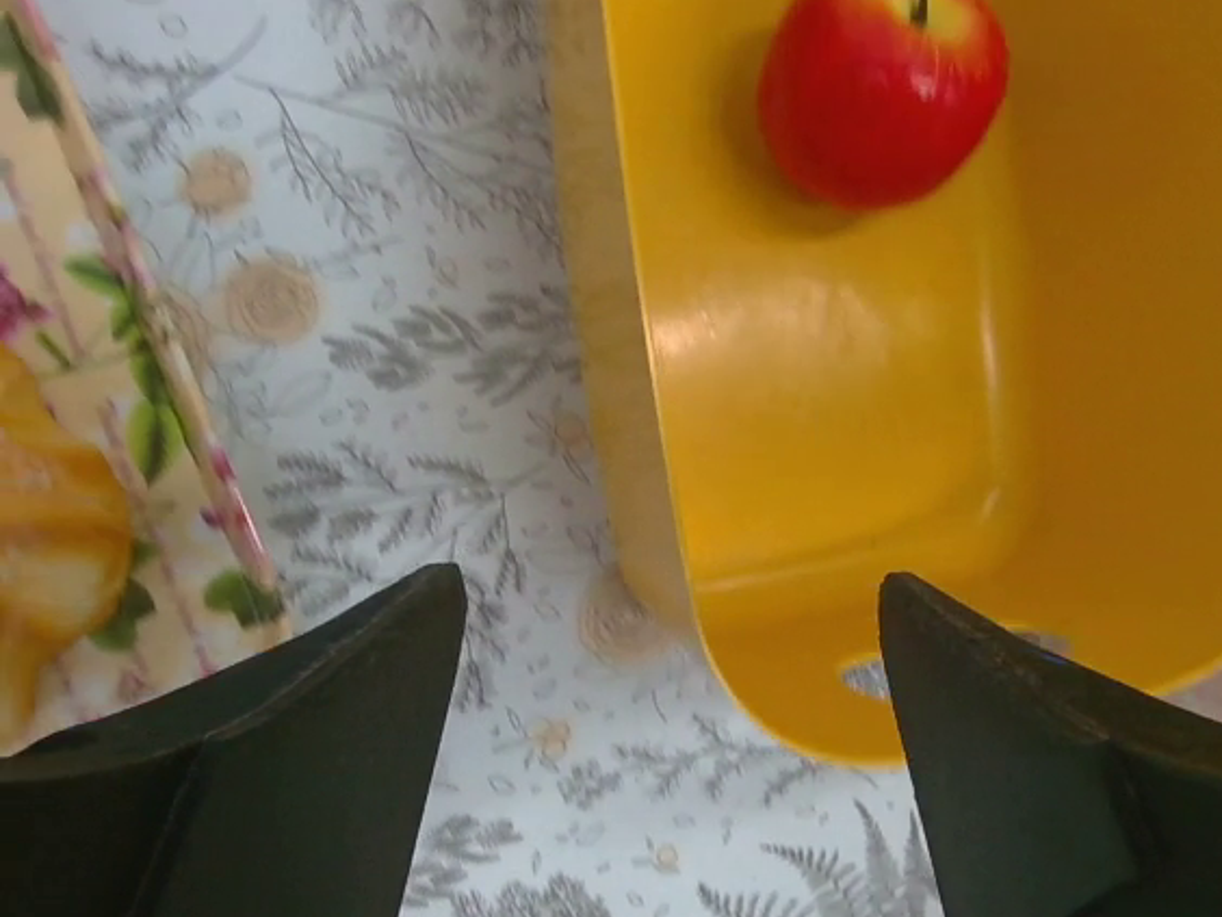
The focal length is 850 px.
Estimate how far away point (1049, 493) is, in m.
0.34
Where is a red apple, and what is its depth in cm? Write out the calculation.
Location: (882, 79)
Edge pixels: (759, 84), (1006, 84)
Span in the image = 1006 - 759 = 247 px
Physical span ≈ 8.0 cm
Distance = focal length * physical span / span in the image = 850 * 8.0 / 247 = 27.5 cm
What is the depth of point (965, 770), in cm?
10.4
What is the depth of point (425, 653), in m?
0.13
